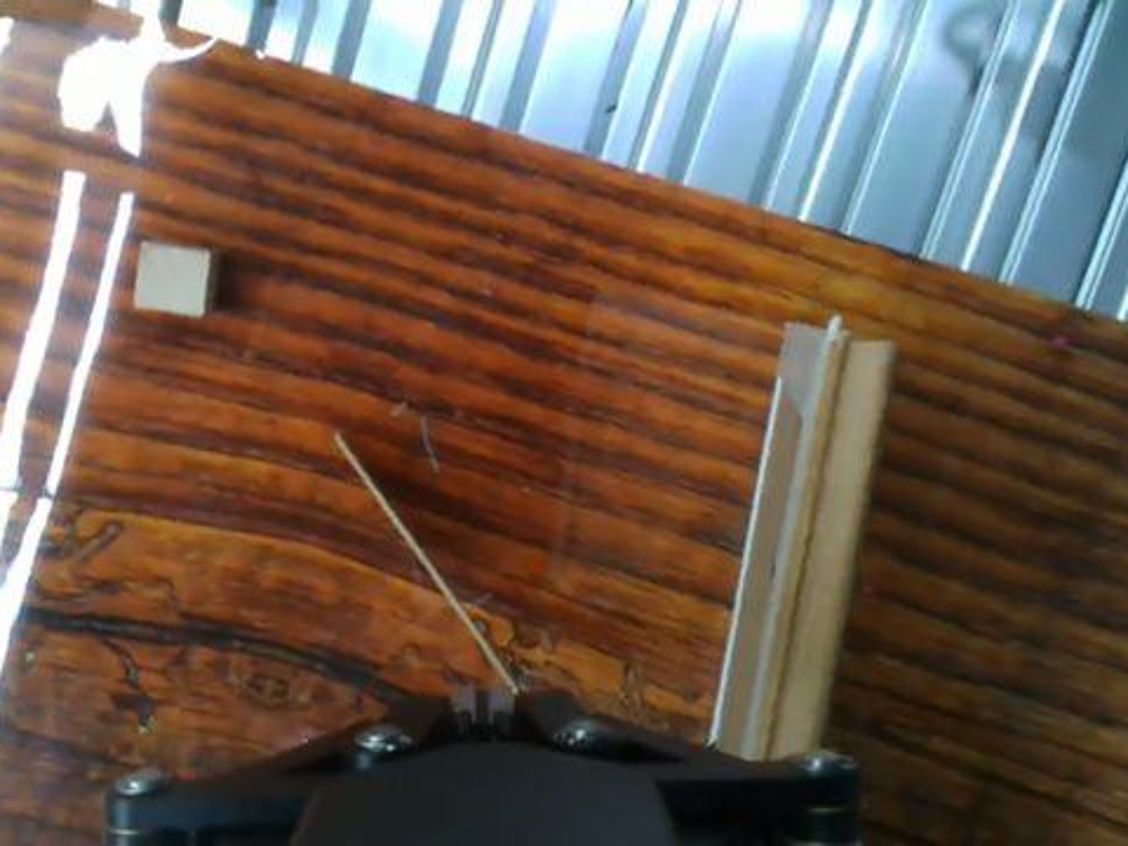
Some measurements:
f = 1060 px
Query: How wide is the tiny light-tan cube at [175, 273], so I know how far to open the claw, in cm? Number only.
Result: 3.4
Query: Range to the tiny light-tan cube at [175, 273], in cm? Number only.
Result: 46.5
